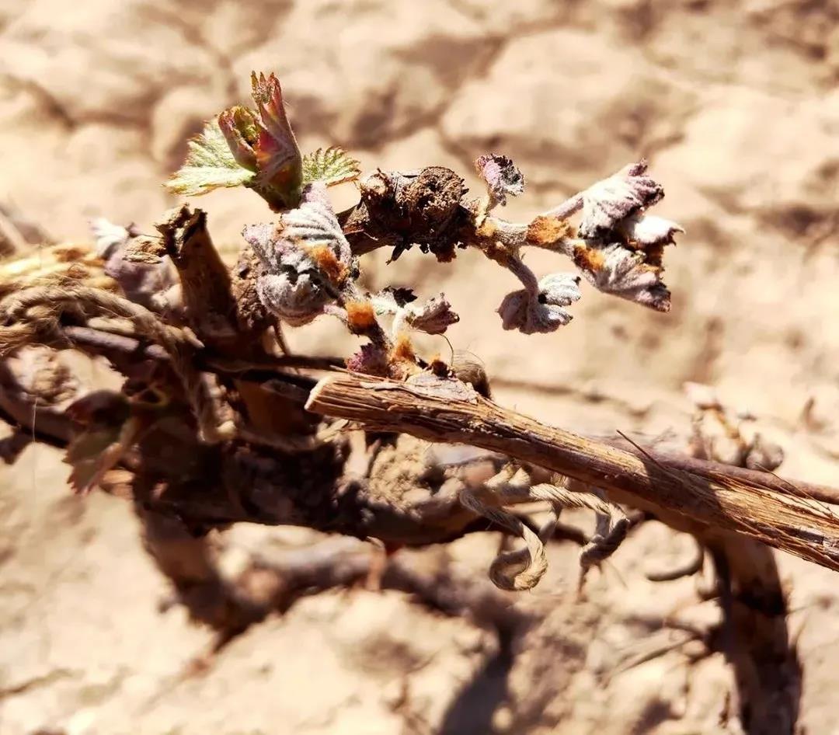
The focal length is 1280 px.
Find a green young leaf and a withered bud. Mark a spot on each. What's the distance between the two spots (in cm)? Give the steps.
Green young leaf: at (208, 165), depth: about 27.7 cm
Withered bud: at (541, 305), depth: about 27.2 cm
Gap across the image: about 7.8 cm
Depth gap = 27.7 - 27.2 = 0.5 cm
Straight-line distance = sqrt(gap across the image^2 + depth gap^2) = sqrt(7.8^2 + 0.5^2) = 7.8 cm
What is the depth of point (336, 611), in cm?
37.7
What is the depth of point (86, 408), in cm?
32.9
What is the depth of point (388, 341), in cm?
26.2
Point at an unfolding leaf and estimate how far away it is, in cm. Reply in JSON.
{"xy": [276, 146], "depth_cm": 26.4}
